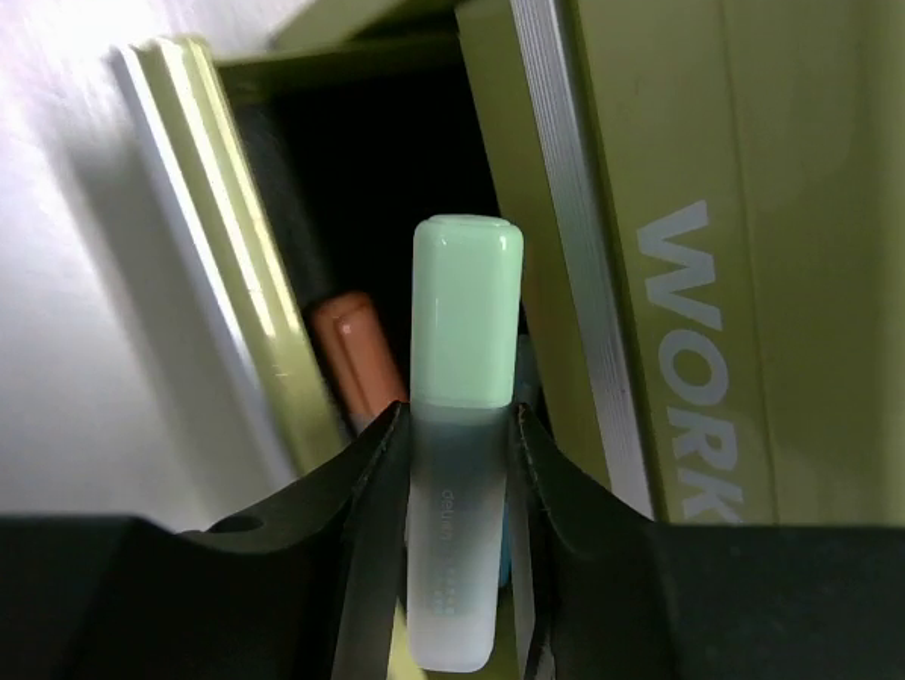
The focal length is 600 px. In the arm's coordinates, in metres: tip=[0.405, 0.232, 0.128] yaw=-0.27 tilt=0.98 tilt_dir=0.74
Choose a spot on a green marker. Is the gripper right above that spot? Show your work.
Green marker: pixel (465, 256)
Where the gripper would land: (459, 415)
Error right in the picture: about -0.011 m
Error up in the picture: about 0.039 m
Picture right, in the arm's axes = (cos(yaw), sin(yaw)) = (cos(-0.27), sin(-0.27)) = (0.964, -0.267)
Picture up, in the arm's axes = (-sin(yaw), cos(yaw)) = (0.267, 0.964)
Move = error right * picture right + error up * picture up = -0.011 * (0.964, -0.267) + 0.039 * (0.267, 0.964) = (0.000, 0.041) m
Goal = tip + move = (0.405, 0.232) + (0.000, 0.041) = (0.405, 0.273) m
Length of the move = sqrt(0.000^2 + 0.041^2) = 0.041 m
Lined up (within 0.02 m)? 0.041 >= 0.02, so no
